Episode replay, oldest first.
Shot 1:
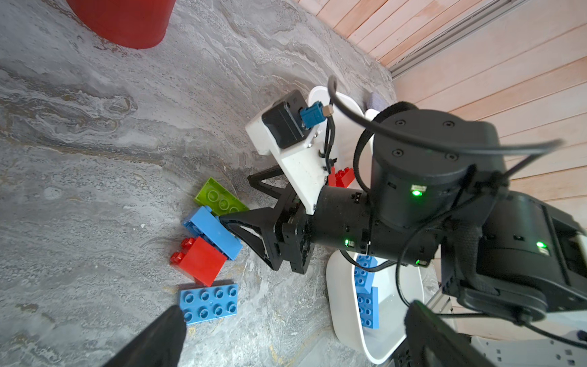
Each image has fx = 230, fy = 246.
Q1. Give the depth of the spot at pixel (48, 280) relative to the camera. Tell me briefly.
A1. Estimated at 17.7 centimeters.

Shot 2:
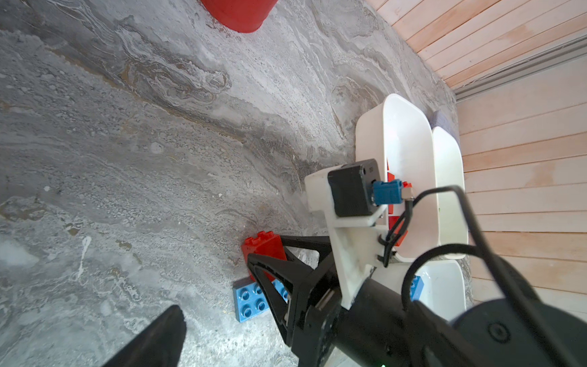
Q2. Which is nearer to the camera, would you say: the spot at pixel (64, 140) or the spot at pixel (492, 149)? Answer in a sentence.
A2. The spot at pixel (64, 140) is closer.

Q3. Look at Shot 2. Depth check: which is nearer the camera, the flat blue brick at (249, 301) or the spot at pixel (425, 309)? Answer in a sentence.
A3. I'd say the spot at pixel (425, 309).

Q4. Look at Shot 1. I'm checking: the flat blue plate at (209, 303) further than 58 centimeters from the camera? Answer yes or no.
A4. no

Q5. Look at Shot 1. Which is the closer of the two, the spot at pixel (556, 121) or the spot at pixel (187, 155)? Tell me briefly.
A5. Looks like the spot at pixel (187, 155).

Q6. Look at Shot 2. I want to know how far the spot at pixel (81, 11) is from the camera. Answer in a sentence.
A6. The depth is 18.8 centimeters.

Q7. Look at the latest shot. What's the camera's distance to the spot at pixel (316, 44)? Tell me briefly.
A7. 35.9 centimeters from the camera.

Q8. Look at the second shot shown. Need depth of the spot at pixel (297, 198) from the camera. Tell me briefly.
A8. Estimated at 29.9 centimeters.

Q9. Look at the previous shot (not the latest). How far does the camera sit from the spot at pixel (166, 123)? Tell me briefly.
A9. Roughly 26.2 centimeters from the viewpoint.

